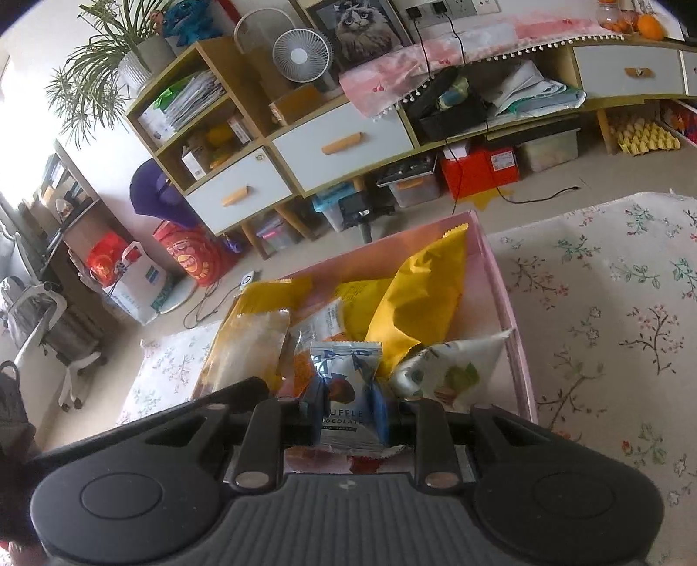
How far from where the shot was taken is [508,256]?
0.241 metres

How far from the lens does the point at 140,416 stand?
0.349m

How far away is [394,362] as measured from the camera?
15.6 cm

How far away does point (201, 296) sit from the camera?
4.219ft

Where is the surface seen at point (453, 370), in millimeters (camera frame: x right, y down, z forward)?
(47, 28, 140)

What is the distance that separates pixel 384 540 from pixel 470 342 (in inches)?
4.60

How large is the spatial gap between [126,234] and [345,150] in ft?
4.393

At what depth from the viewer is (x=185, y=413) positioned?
8.2 cm

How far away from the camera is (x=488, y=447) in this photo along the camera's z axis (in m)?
0.066

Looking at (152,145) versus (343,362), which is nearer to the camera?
(343,362)

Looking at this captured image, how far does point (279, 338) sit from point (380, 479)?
154mm

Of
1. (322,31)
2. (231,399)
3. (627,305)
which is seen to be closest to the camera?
(231,399)

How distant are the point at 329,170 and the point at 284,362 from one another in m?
0.791

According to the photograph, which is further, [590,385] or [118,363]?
[118,363]

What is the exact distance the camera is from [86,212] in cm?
126.2

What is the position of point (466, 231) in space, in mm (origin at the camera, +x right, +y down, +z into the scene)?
(79, -51, 204)

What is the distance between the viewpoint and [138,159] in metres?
1.102

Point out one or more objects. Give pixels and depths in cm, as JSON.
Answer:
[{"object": "small blue-and-silver truffle chocolate packet", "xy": [347, 392], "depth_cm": 12.6}]
